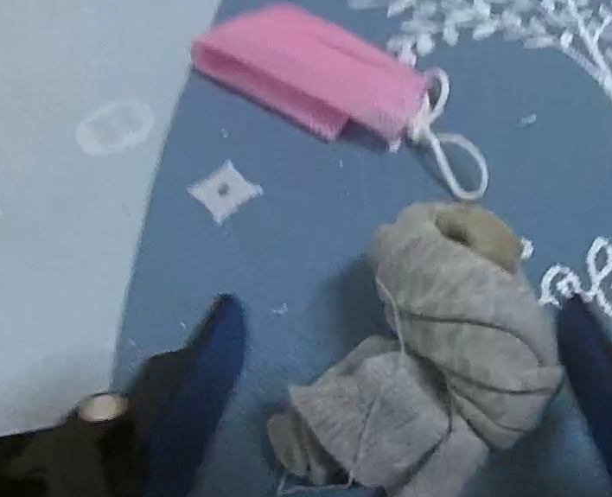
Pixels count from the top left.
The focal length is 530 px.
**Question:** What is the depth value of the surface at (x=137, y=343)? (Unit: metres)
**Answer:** roughly 0.140 m

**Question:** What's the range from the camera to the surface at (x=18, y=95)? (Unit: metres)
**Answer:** roughly 0.212 m

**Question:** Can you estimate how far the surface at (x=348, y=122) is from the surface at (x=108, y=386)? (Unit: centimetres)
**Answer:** roughly 11.5 cm

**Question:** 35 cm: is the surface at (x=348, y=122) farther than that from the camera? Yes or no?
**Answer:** no

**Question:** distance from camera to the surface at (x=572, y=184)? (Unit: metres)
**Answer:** roughly 0.153 m

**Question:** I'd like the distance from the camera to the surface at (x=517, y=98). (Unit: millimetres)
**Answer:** roughly 178 mm

